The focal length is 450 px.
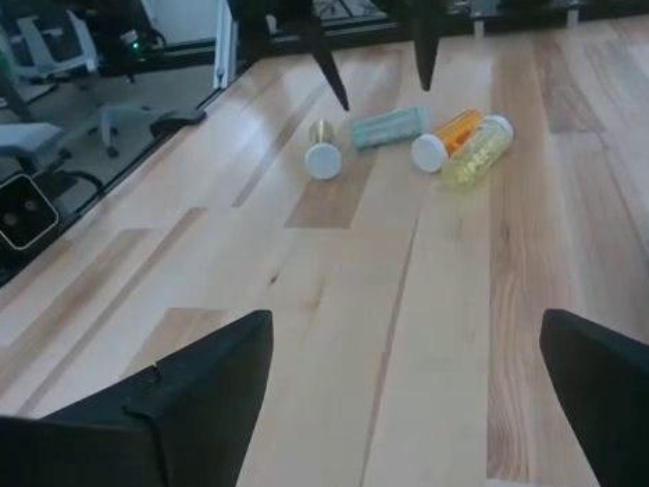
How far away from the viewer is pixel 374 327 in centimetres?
22.1

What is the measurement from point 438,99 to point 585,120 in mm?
134

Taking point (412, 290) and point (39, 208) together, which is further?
point (39, 208)

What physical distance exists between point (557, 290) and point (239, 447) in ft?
0.594

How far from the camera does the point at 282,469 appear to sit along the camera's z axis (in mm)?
177

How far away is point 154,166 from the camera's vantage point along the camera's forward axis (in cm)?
43.6

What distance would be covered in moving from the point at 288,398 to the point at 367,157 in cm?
21.5

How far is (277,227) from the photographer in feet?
1.019

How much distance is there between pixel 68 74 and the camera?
272.2cm

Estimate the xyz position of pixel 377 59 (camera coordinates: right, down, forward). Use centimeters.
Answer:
(6.5, -22.5, 54.9)

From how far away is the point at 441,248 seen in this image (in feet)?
0.838

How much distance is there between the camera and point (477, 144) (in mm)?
301

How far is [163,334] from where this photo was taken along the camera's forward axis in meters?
0.254

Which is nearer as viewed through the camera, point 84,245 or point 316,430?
point 316,430

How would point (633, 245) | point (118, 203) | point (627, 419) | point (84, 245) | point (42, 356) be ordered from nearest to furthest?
1. point (627, 419)
2. point (633, 245)
3. point (42, 356)
4. point (84, 245)
5. point (118, 203)

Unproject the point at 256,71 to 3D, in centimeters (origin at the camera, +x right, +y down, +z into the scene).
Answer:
(-8.9, -22.7, 60.7)

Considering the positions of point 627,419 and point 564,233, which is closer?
point 627,419

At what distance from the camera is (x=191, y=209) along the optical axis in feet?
1.169

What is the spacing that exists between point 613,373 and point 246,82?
57.0 centimetres

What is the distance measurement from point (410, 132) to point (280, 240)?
0.143m

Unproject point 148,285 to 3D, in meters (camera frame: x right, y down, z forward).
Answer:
(-0.109, 0.027, 0.291)

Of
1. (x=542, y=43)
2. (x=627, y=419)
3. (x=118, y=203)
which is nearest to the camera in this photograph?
(x=627, y=419)
